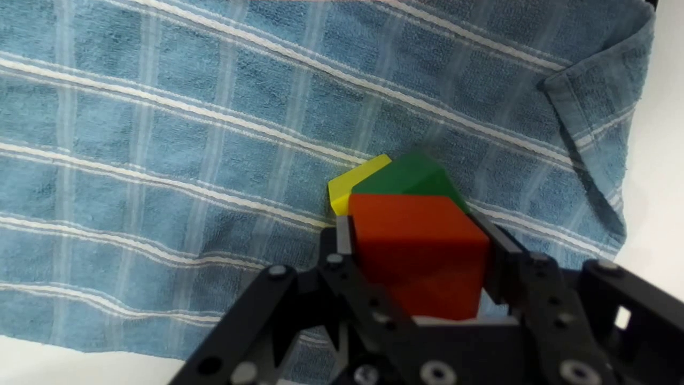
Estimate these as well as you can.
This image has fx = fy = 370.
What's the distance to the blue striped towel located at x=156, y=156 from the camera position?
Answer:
about 261mm
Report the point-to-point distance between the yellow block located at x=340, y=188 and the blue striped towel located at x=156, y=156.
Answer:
about 133mm
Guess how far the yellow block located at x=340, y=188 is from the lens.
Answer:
about 256mm
